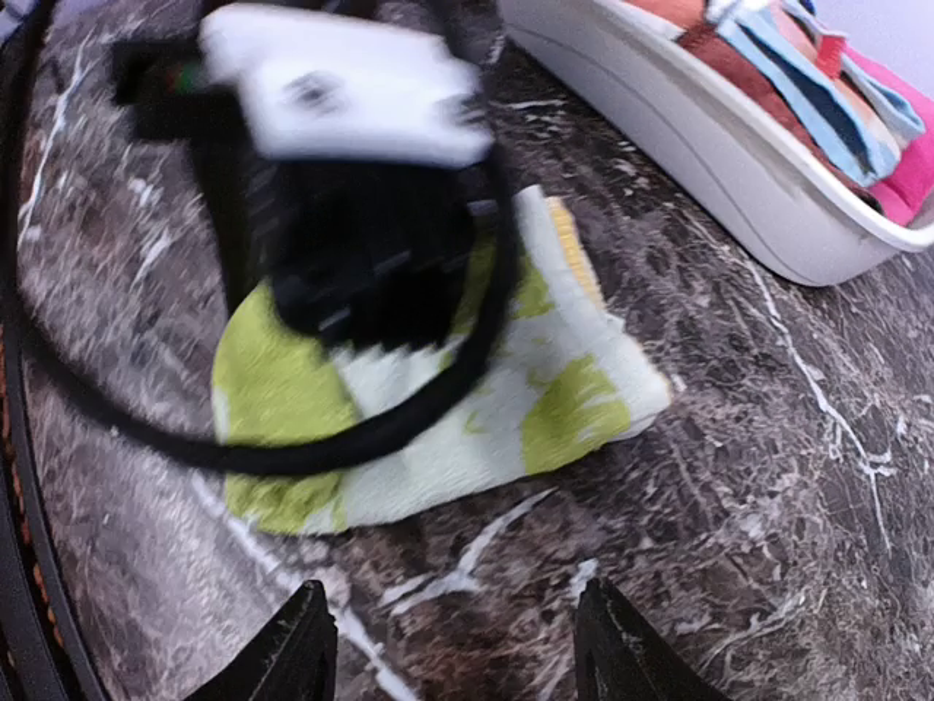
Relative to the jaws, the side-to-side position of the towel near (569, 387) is 36 mm to the right.
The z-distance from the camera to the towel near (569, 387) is 155 mm.
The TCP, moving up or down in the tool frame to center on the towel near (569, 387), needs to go 10 mm up.
